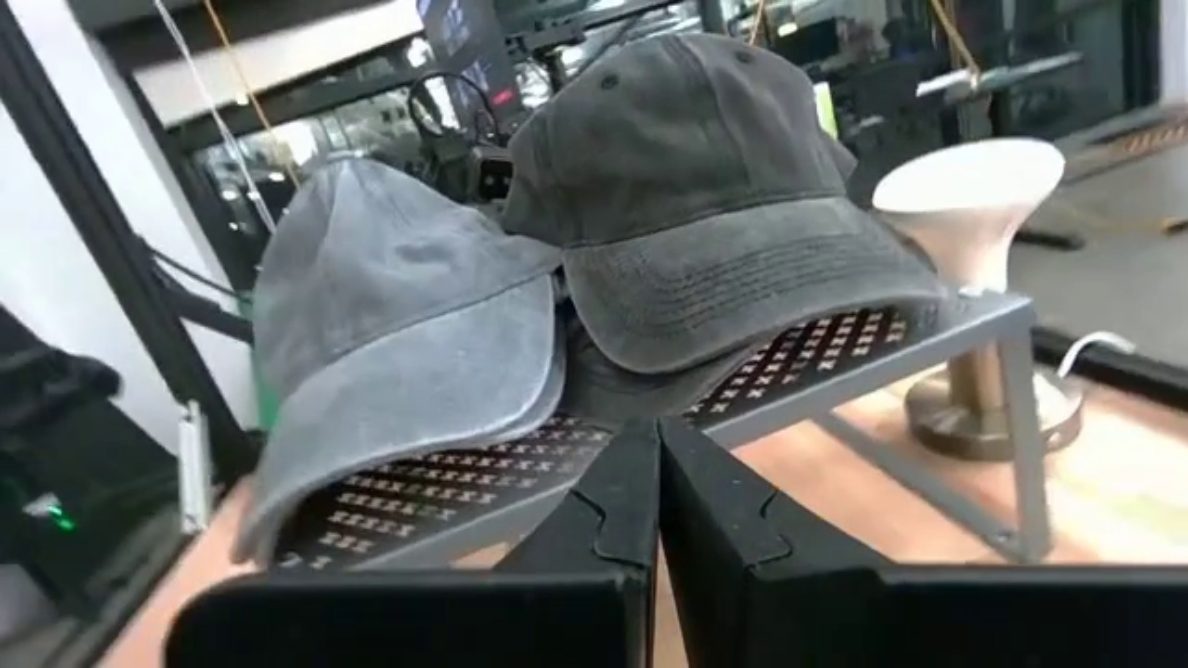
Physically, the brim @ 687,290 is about 14 centimeters in length.
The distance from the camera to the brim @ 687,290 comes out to 24 centimeters.
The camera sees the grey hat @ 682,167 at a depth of 26 centimeters.
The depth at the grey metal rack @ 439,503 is 23 centimeters.
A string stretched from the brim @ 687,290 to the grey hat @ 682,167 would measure 6 centimeters.
